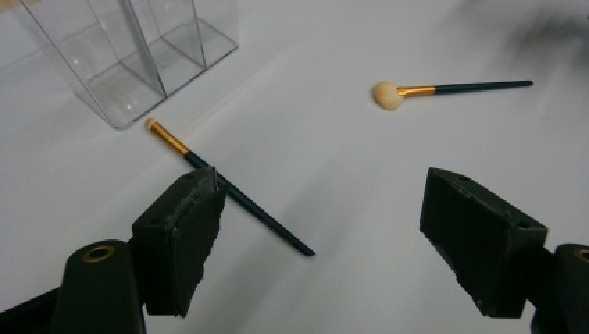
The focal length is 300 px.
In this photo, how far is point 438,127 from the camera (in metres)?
0.25

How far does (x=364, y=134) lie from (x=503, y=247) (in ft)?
0.58

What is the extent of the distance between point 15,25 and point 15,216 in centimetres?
18.3

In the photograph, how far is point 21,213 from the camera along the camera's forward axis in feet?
0.60

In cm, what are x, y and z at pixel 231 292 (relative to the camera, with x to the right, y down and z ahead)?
(-3.7, 7.4, 17.7)

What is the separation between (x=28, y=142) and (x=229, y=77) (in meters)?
0.15

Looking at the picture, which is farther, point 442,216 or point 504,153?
point 504,153

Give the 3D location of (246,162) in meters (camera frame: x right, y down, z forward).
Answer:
(-0.035, -0.004, 0.217)

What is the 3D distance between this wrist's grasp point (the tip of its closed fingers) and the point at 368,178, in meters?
0.12

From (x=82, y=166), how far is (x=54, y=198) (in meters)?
0.03

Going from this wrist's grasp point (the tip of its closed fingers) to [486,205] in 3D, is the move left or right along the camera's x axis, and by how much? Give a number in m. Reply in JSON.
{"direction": "right", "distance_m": 0.038}

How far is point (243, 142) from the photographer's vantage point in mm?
225

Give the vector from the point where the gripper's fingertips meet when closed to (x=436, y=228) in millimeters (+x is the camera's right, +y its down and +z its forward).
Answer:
(34, 12, -21)

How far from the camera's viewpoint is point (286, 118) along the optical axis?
239 mm

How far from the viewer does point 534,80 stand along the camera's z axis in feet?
0.96

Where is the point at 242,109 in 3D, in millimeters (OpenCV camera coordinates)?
(-41, -46, 239)

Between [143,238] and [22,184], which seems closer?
[143,238]

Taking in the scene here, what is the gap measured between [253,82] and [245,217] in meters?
0.12

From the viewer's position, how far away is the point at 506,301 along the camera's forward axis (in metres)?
0.07

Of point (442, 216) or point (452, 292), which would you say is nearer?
point (442, 216)

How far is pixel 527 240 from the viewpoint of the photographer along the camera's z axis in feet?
0.22

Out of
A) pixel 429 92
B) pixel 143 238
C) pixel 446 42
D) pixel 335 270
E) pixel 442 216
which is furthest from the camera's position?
pixel 446 42

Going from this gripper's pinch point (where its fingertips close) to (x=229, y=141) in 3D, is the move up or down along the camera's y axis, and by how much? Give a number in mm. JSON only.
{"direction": "up", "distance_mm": 27}

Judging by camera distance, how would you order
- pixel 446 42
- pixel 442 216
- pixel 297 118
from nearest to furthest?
pixel 442 216
pixel 297 118
pixel 446 42

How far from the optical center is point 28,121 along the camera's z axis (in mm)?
214

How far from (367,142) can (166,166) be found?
0.493 feet

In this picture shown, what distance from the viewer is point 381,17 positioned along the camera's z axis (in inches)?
12.31
